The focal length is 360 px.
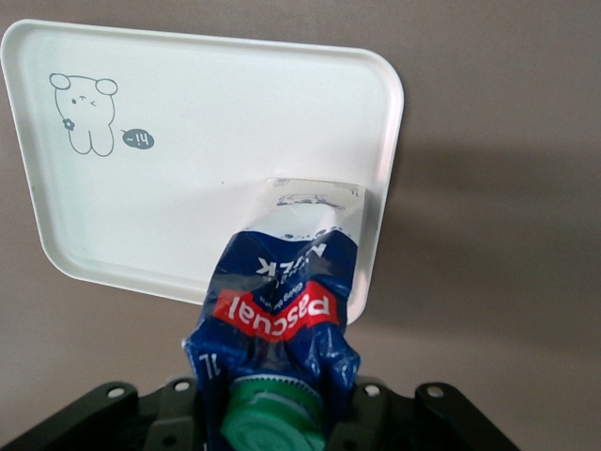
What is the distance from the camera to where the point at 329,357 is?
0.11m

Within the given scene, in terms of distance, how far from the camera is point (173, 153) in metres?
0.29

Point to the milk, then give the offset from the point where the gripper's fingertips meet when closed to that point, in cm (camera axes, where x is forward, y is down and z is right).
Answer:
(283, 292), offset (-3.1, -3.6, 0.4)

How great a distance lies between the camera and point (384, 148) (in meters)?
0.26

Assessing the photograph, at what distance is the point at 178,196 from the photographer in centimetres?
30.8

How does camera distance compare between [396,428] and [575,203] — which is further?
[575,203]

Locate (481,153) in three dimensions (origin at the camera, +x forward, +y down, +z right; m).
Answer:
(0.250, -0.051, 0.123)

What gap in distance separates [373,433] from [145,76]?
28.4 centimetres

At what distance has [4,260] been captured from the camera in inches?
14.90

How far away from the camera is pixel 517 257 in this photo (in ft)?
0.89

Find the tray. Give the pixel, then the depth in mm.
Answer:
[189, 188], 303 mm

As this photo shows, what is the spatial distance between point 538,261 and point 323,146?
0.598 feet

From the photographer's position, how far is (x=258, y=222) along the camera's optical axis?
17.4 centimetres

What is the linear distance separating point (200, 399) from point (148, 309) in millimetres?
284

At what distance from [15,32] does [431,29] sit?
308 mm

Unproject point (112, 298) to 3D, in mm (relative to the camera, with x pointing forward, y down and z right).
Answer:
(367, 73, -194)

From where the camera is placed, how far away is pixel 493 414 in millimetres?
328

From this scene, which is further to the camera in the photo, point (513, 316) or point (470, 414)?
point (513, 316)
